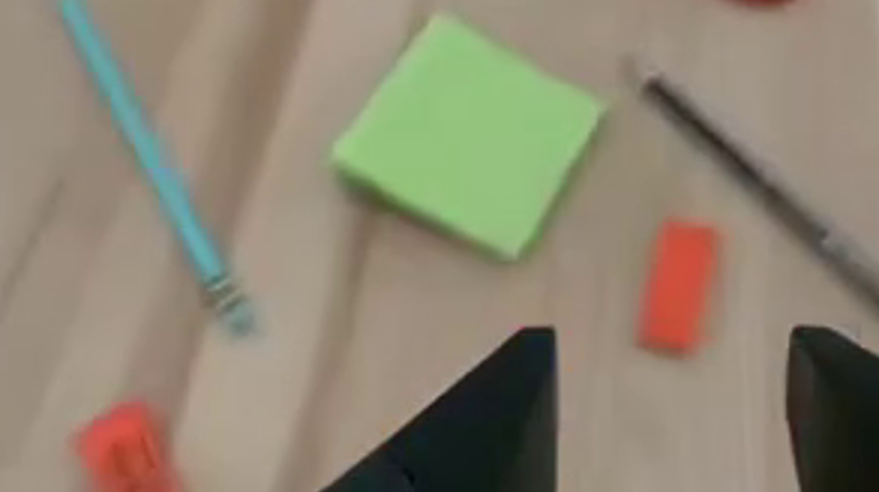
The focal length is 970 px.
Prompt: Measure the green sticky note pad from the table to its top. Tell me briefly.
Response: As it sits, the green sticky note pad is 19 millimetres tall.

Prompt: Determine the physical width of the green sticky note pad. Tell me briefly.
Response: Edge to edge, the green sticky note pad spans 75 millimetres.

